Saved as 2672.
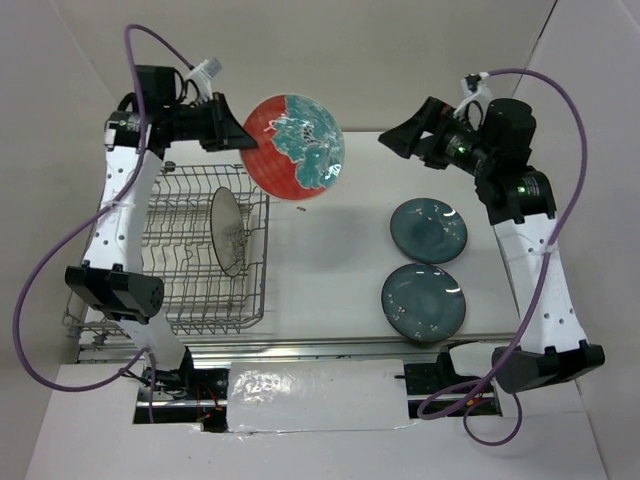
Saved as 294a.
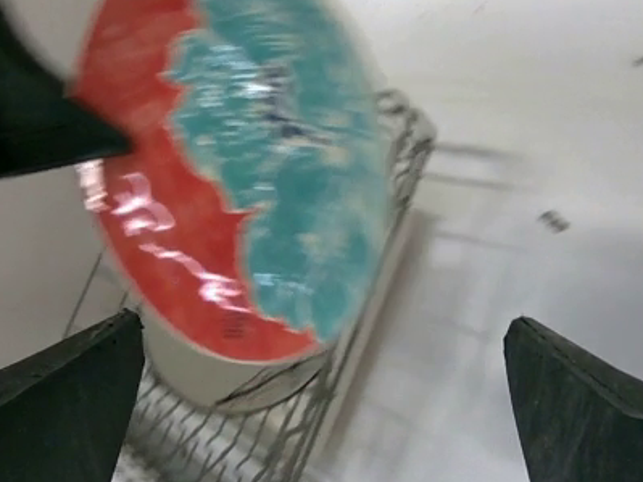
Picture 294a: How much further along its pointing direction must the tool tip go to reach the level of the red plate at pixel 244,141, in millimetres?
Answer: 158
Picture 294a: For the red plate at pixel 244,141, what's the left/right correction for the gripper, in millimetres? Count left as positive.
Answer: 45
